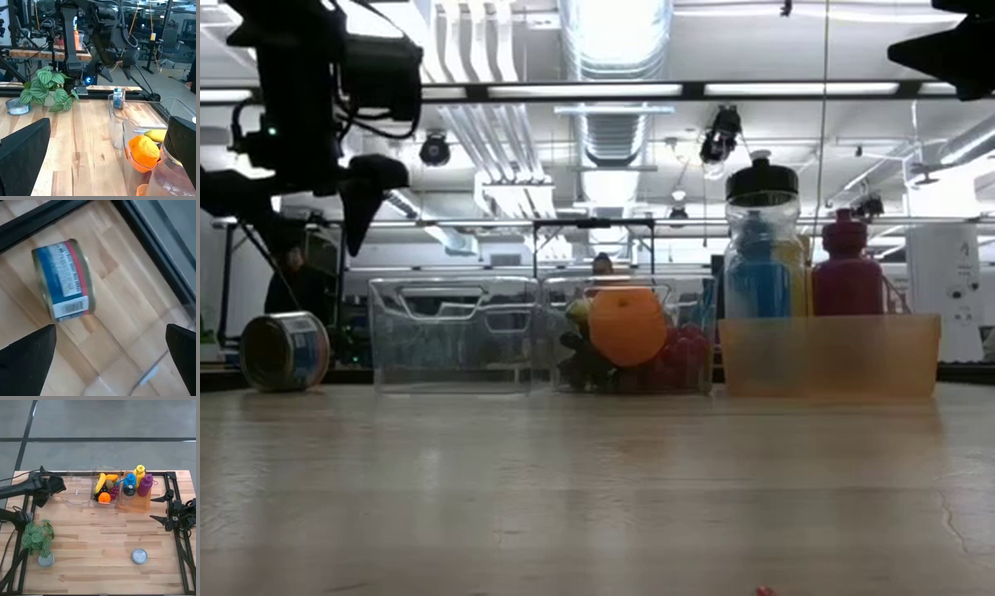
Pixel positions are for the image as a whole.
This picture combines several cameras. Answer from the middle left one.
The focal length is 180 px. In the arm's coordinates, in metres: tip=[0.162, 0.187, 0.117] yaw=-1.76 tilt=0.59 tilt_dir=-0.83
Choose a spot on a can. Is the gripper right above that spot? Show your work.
Can: pixel (65, 279)
Where the gripper would land: (67, 325)
Gap right in the image ≈ -0.019 m
Gap up in the image ≈ 0.042 m
Image right, in the arm's axes = (cos(yaw), sin(yaw)) = (cos(-1.76), sin(-1.76)) = (-0.188, -0.982)
Image up, in the arm's axes = (-sin(yaw), cos(yaw)) = (0.982, -0.188)
Move = gap right * image right + gap up * image up = -0.019 * (-0.188, -0.982) + 0.042 * (0.982, -0.188) = (0.045, 0.011) m
Target = tip + move = (0.162, 0.187) + (0.045, 0.011) = (0.207, 0.198) m
Length of the move = sqrt(0.045^2 + 0.011^2) = 0.046 m
Lined up (within 0.02 m)? 0.046 >= 0.02, so no
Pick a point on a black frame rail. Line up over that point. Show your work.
Black frame rail: pixel (2, 241)
Where the gripper would land: (67, 325)
Gap right in the image ≈ -0.078 m
Gap up in the image ≈ 0.094 m
Image right, in the arm's axes = (cos(yaw), sin(yaw)) = (cos(-1.76), sin(-1.76)) = (-0.188, -0.982)
Image up, in the arm's axes = (-sin(yaw), cos(yaw)) = (0.982, -0.188)
Move = gap right * image right + gap up * image up = -0.078 * (-0.188, -0.982) + 0.094 * (0.982, -0.188) = (0.107, 0.059) m
Target = tip + move = (0.162, 0.187) + (0.107, 0.059) = (0.269, 0.246) m
Length of the move = sqrt(0.107^2 + 0.059^2) = 0.122 m
Lined up to begin with (within 0.02 m)? 0.122 >= 0.02, so no
